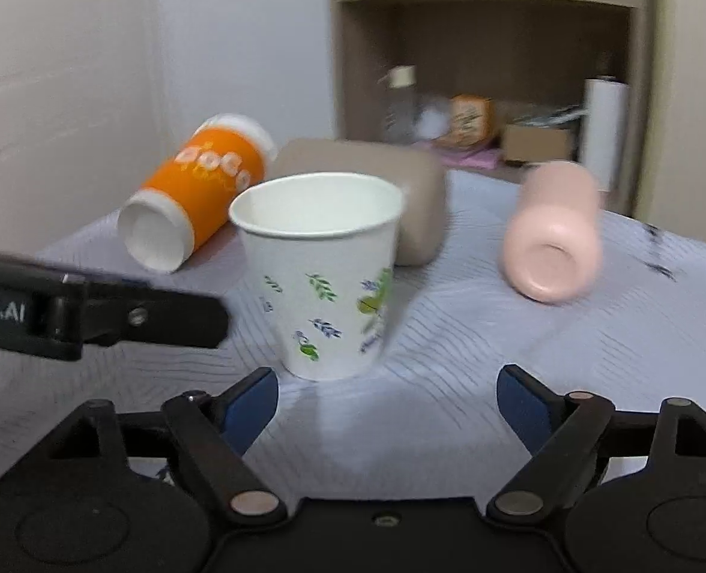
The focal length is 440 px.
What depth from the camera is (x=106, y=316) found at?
110 millimetres

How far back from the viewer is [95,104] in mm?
1102

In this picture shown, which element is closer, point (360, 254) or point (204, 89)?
point (360, 254)

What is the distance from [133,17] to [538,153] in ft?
4.111

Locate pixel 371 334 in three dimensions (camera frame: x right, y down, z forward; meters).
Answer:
(0.008, 0.021, 0.195)

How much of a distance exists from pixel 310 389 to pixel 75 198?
50.80 inches

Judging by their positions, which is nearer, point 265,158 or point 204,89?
point 265,158

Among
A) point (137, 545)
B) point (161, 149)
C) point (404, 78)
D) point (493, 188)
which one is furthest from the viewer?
point (161, 149)

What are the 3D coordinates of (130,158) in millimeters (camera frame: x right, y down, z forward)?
(-724, -405, 1275)

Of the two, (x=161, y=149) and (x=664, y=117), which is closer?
(x=664, y=117)

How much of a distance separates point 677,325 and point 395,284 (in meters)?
0.170

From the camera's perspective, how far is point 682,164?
0.433 metres

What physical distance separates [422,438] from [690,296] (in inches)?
8.17

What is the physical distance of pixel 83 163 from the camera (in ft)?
3.704

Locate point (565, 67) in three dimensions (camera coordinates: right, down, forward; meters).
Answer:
(0.402, -0.420, 0.712)

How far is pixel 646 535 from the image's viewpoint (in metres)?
0.043

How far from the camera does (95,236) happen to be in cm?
36.2

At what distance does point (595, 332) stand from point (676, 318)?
0.062 meters

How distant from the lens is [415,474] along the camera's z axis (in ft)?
0.490

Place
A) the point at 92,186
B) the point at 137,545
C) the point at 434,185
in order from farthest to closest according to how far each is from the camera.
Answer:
1. the point at 92,186
2. the point at 434,185
3. the point at 137,545

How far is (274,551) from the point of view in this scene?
0.049 m

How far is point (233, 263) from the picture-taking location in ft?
0.977

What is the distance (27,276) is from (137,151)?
1425 mm
